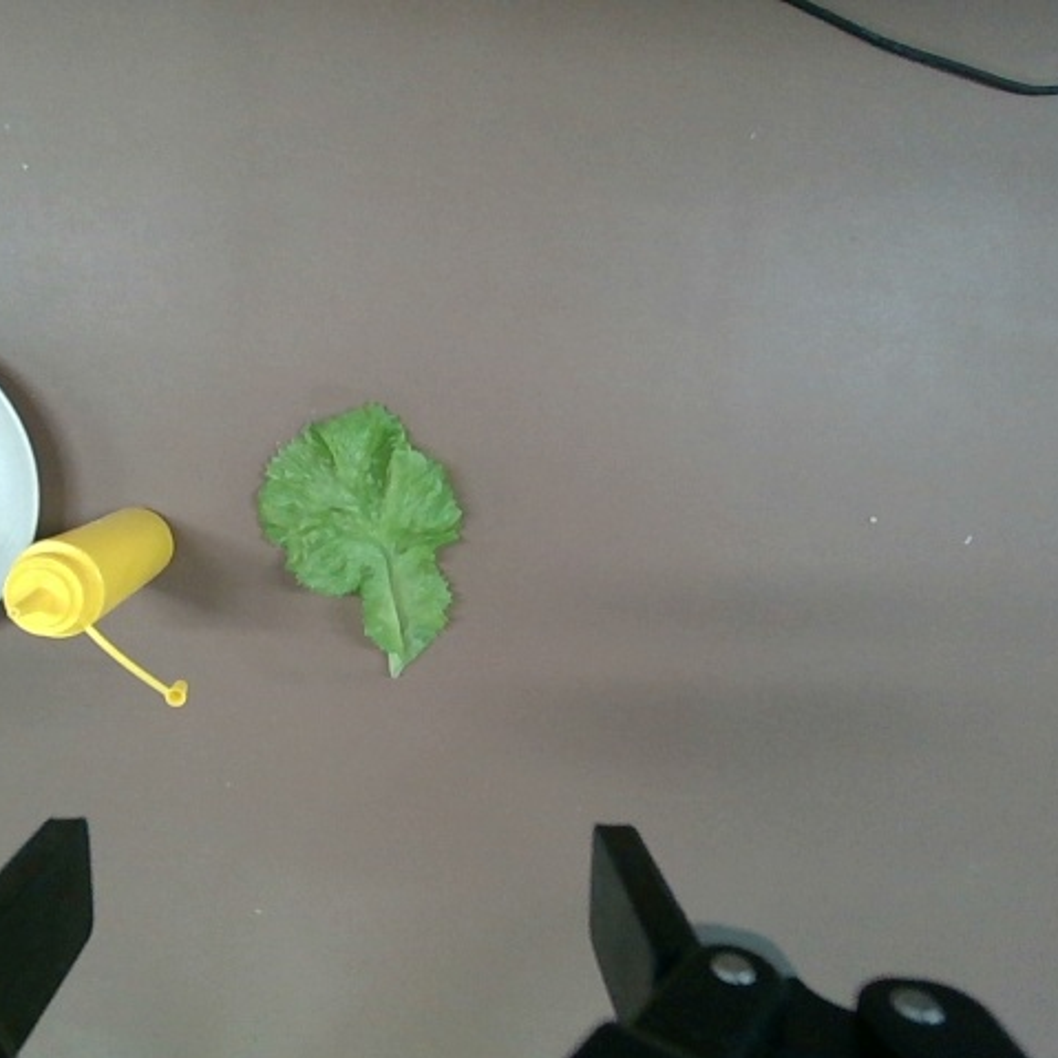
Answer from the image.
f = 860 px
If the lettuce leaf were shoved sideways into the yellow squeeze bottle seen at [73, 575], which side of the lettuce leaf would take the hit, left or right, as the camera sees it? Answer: left
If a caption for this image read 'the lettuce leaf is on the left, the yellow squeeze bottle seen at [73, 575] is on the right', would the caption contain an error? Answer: yes
